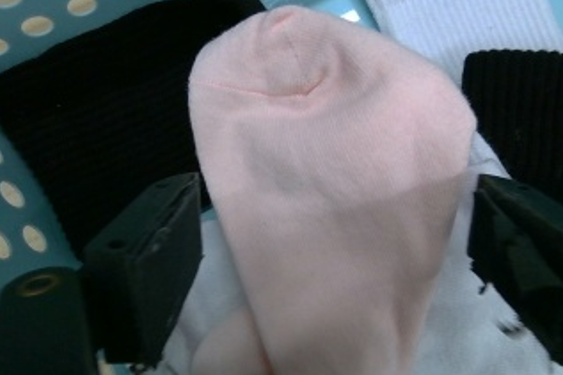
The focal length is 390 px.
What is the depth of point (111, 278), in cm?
6.7
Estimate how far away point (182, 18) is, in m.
0.13
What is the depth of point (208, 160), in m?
0.10
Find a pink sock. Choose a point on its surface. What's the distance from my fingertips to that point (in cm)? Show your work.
Where the fingertips would meet: pixel (338, 199), depth ≈ 11.2 cm
Pink sock: pixel (333, 121), depth ≈ 10.7 cm
Ahead = object depth - fingertip depth = 10.7 - 11.2 = -0.5 cm
Right of the fingertips ≈ -0.2 cm
Down from the fingertips ≈ -2.2 cm
Straight-line distance = sqrt(ahead^2 + right^2 + down^2) = sqrt((-0.5)^2 + (-0.2)^2 + (-2.2)^2) = 2.3 cm
